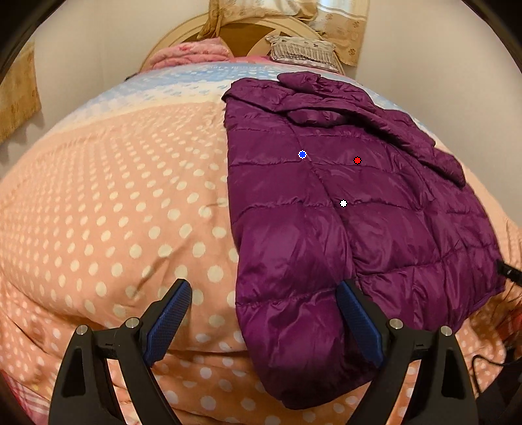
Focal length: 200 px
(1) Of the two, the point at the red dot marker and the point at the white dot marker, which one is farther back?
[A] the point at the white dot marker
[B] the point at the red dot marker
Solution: B
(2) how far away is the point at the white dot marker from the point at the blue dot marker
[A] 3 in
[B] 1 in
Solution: A
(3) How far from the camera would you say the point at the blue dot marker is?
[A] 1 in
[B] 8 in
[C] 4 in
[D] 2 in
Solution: B
